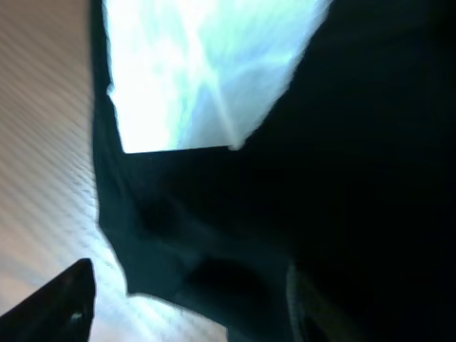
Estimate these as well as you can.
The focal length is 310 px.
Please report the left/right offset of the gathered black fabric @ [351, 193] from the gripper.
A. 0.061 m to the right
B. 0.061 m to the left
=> A
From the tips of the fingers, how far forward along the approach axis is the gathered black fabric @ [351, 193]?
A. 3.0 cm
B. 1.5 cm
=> A
